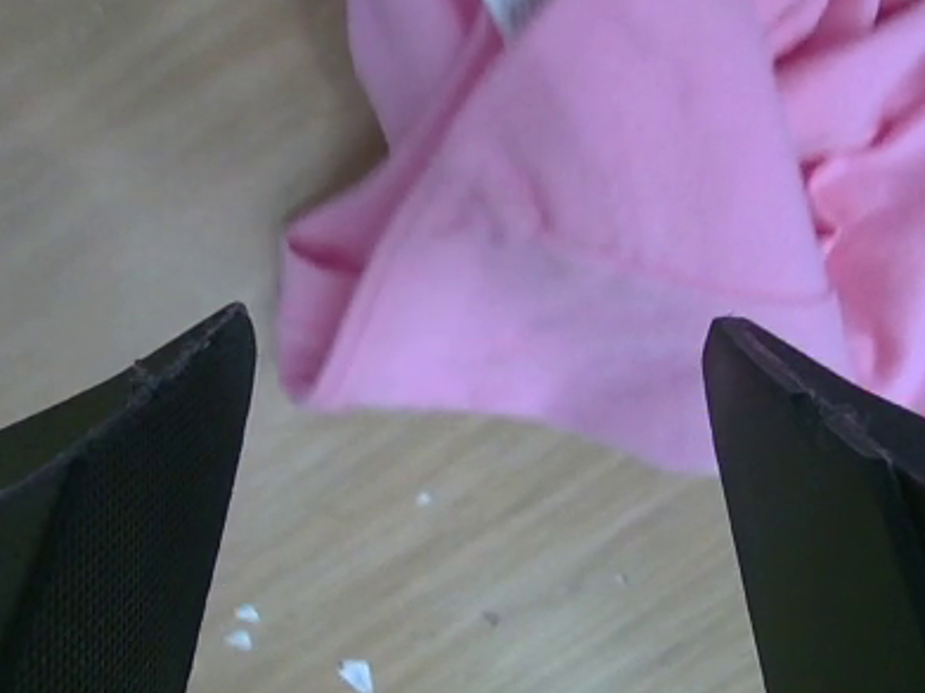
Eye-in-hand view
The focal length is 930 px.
Between the pink cloth at (859, 109) and the image centre, which has the smaller pixel x-coordinate, the centre or the object? Answer: The centre
From the wrist camera's view, on which side of the gripper, right or left, could another object sit without sharing the small white scrap at (353, 672)'s side? Answer: Right
